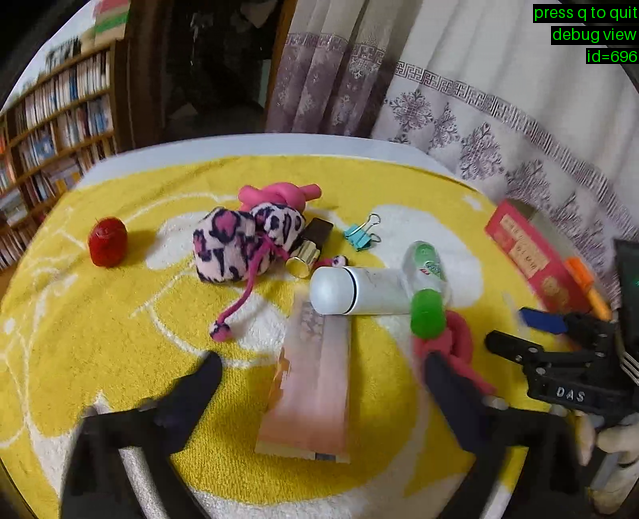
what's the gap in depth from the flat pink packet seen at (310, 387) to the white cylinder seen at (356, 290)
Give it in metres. Approx. 0.022 m.
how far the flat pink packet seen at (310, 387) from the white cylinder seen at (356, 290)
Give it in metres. Approx. 0.059 m.
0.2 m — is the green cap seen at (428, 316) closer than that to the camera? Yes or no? Yes.
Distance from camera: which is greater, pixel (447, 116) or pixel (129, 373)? Pixel (447, 116).
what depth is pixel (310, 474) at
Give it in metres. Approx. 0.095 m.
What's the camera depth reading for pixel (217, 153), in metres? Approx. 0.327 m.
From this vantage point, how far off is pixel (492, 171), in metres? Approx. 0.385 m.
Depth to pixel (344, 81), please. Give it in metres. Approx. 0.505 m.
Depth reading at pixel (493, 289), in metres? Approx. 0.216 m.
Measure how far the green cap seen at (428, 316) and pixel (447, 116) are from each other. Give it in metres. Approx. 0.576 m.
